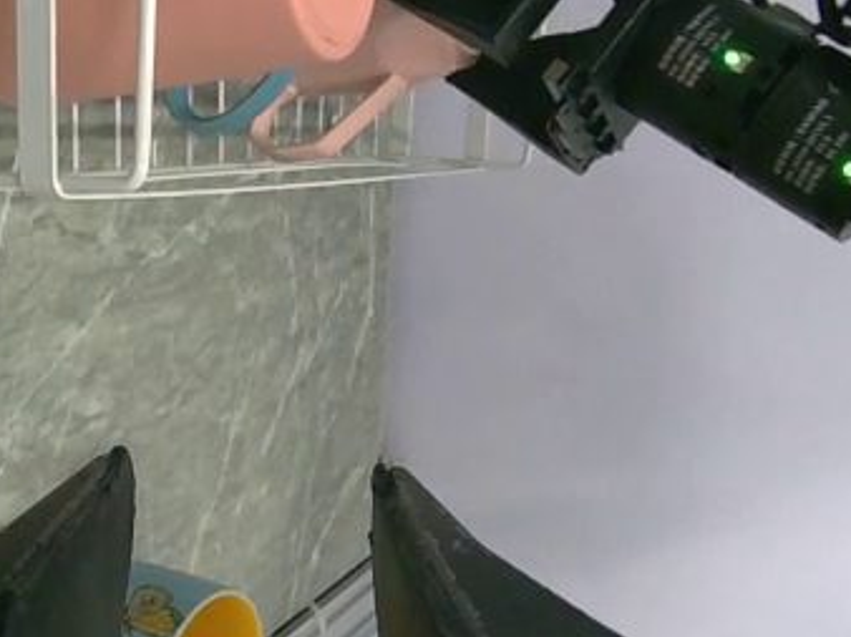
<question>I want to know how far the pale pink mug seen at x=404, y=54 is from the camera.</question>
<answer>434 mm</answer>
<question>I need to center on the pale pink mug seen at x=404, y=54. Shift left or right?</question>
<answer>right</answer>
